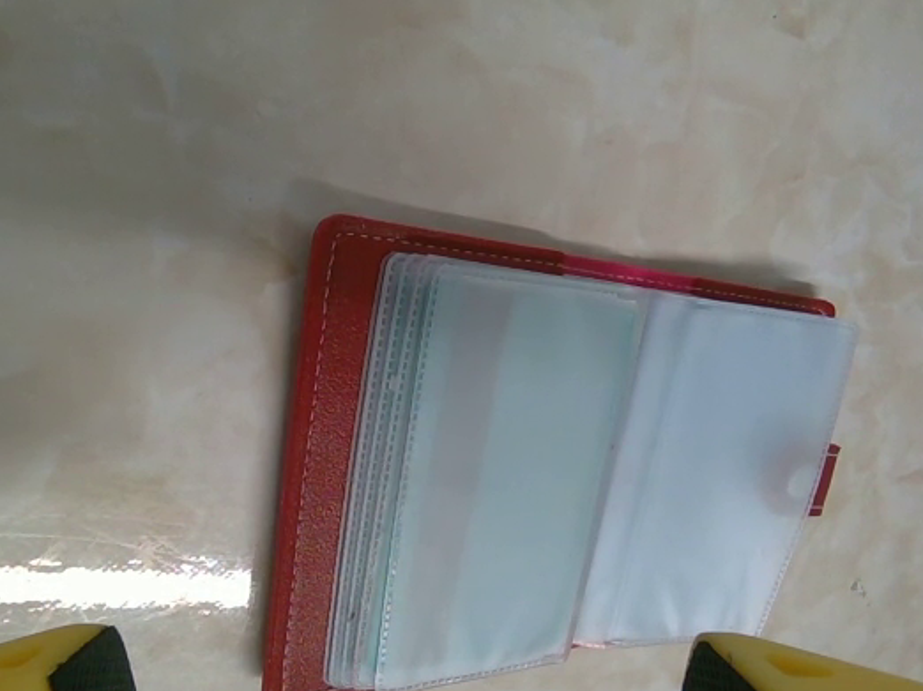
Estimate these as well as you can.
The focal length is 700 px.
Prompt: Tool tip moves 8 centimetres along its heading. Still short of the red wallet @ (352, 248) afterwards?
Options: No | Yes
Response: No

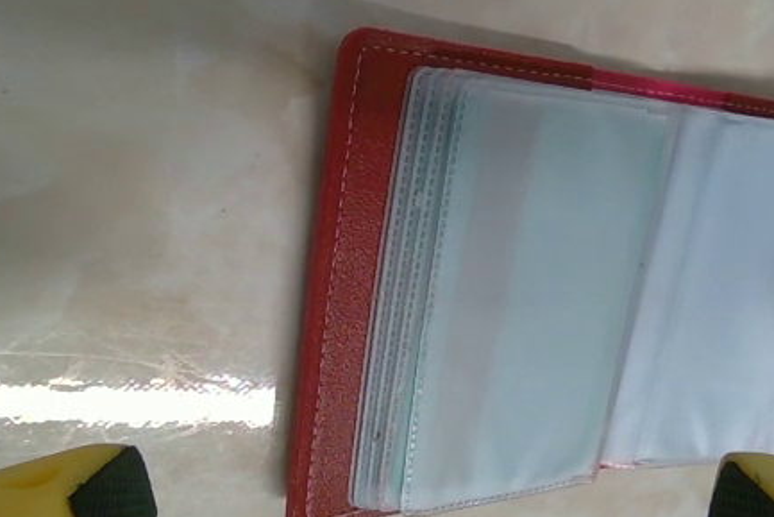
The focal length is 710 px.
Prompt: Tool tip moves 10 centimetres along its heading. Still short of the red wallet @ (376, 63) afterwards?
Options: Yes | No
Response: No

